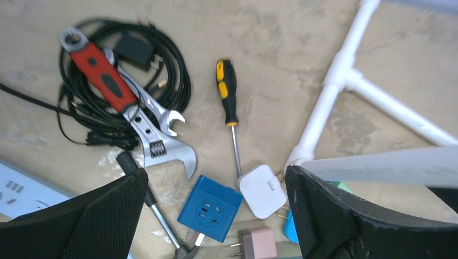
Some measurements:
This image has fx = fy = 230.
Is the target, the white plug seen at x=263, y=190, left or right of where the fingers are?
Right.
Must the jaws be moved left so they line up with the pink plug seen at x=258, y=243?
Nope.
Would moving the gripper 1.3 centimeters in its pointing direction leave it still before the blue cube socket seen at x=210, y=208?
Yep.
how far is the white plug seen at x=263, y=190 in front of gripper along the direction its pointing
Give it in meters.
0.072 meters.
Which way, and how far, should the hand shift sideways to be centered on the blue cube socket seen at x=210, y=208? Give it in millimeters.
Left by 17 millimeters.
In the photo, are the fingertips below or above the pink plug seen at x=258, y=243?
Above.
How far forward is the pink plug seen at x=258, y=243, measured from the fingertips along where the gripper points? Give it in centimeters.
1.1 centimeters.
